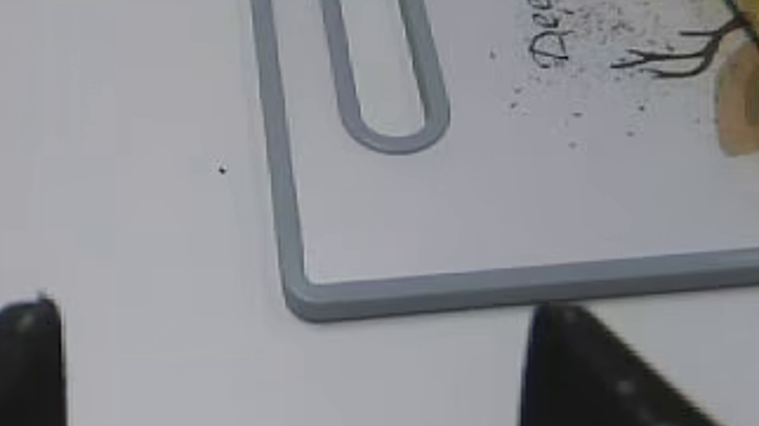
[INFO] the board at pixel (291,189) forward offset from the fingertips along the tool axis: 26 centimetres
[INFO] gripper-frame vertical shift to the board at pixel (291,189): down: 10 centimetres
